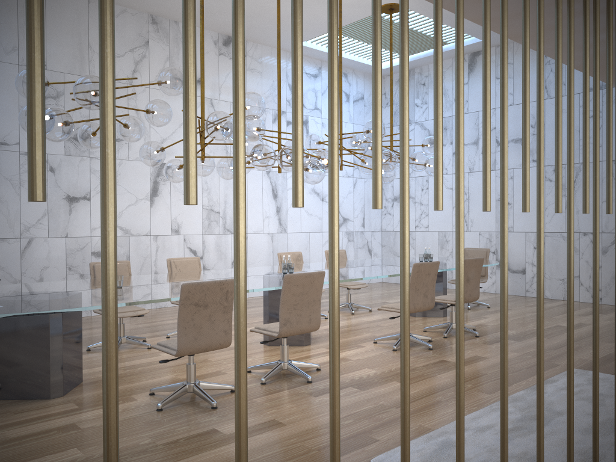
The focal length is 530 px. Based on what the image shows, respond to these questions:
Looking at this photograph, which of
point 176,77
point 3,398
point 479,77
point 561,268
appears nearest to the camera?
point 3,398

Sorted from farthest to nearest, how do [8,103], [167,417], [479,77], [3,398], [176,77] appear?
1. [479,77]
2. [8,103]
3. [176,77]
4. [3,398]
5. [167,417]

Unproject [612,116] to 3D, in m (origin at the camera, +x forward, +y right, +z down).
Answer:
(2.17, 1.24, -0.47)

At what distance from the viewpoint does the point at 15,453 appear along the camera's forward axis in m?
3.36

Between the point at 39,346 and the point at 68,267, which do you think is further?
the point at 68,267

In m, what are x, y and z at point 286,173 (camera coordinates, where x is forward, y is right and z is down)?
(11.02, -0.45, -1.19)

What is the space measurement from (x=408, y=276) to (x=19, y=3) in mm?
8477

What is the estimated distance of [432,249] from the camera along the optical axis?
12.0 m

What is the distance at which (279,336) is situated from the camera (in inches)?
188

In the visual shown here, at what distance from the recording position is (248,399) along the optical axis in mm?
4360

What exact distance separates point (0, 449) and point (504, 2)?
377 centimetres

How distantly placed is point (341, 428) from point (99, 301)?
2.09m

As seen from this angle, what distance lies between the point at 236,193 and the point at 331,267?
28 centimetres

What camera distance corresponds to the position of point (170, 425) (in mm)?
3818

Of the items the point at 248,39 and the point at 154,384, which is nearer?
the point at 154,384

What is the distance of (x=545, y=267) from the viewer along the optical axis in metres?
10.1

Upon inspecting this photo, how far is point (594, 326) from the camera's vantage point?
2091mm

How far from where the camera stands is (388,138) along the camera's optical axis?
12.9m

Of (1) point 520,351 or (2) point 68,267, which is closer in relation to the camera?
(1) point 520,351

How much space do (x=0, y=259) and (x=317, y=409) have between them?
5.69 meters

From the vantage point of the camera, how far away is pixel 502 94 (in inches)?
62.9

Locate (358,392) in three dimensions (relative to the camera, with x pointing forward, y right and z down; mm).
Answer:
(4531, 432, 1372)

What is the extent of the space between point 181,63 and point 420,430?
778 cm
